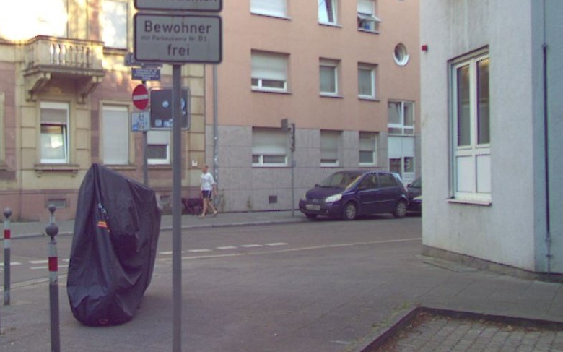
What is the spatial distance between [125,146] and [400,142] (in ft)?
44.4

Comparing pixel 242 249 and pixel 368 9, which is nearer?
pixel 242 249

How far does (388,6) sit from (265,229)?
14.1 m

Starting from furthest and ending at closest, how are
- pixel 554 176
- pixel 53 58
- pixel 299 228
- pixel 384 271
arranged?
pixel 299 228
pixel 53 58
pixel 384 271
pixel 554 176

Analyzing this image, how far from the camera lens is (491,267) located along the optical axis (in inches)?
418

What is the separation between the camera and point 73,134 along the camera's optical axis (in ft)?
68.9

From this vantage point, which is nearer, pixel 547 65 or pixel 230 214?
pixel 547 65

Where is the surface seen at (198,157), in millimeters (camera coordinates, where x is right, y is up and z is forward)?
(-2828, 597, 24392)

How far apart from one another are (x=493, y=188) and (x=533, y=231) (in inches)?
50.3

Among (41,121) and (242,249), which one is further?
(41,121)

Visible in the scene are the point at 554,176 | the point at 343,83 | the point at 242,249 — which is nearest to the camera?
the point at 554,176

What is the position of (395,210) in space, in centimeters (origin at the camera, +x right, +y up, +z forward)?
(369, -111, 2562)

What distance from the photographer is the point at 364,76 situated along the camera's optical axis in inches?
1237

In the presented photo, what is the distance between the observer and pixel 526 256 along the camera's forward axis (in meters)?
9.74

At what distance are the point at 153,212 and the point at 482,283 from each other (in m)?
4.20

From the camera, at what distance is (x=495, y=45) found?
10.4 meters

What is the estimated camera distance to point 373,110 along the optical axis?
30.8 meters

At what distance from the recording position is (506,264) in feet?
33.8

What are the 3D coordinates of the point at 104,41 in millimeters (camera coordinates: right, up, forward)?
(-5565, 4142, 22163)

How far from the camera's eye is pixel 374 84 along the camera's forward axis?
102 ft

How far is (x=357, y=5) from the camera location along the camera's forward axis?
30.5 metres

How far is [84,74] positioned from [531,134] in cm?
1368

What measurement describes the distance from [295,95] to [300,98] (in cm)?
30
